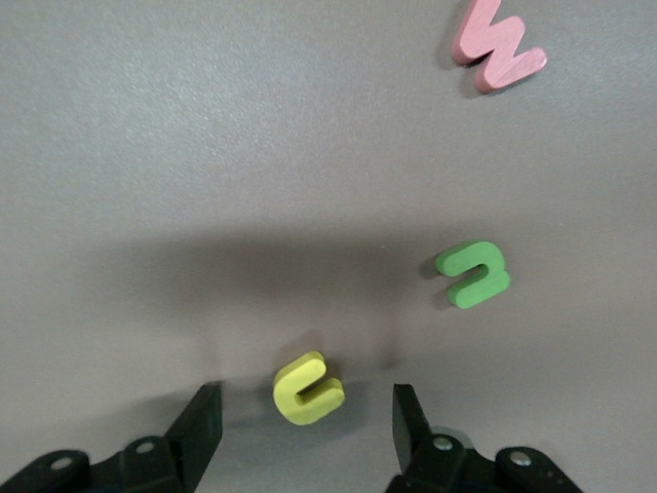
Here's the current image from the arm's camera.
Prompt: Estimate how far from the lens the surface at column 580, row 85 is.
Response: 15.4 centimetres

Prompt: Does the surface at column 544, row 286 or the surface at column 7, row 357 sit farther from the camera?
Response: The surface at column 544, row 286

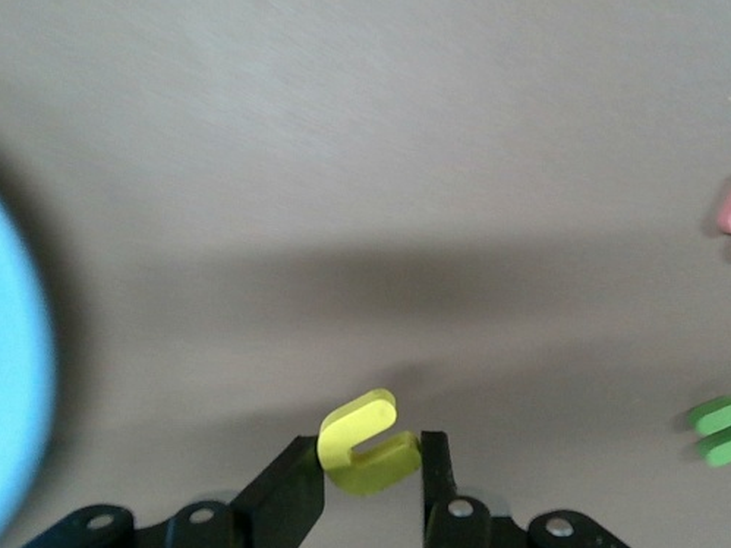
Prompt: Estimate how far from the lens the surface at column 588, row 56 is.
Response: 19.4 centimetres

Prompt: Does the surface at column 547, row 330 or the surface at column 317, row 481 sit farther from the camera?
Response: The surface at column 547, row 330

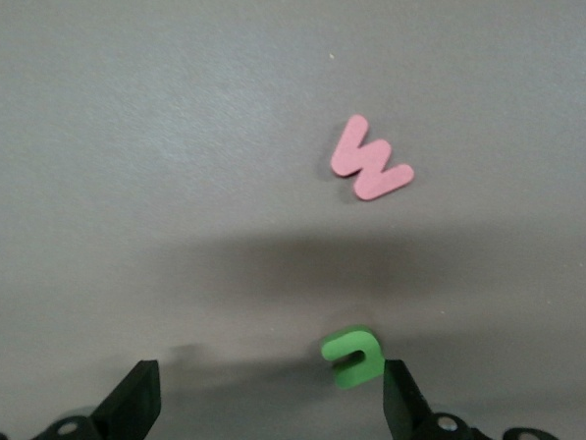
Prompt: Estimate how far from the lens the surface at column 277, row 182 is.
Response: 16.2 centimetres

